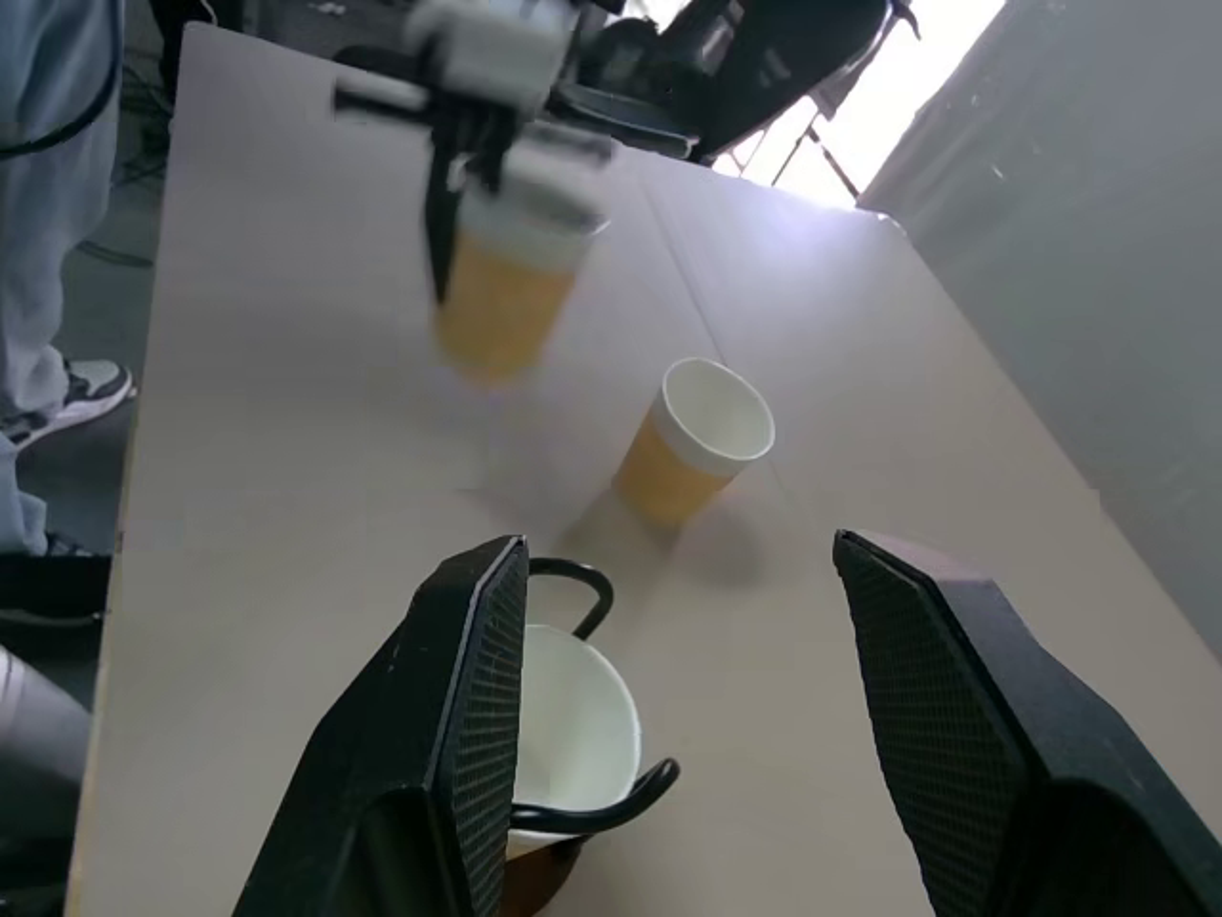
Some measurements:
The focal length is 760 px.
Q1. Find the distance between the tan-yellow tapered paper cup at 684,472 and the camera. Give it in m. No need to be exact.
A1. 0.43 m

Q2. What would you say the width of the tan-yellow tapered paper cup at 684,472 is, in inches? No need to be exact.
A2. 2 in

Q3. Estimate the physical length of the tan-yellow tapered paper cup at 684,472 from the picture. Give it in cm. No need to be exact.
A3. 10 cm

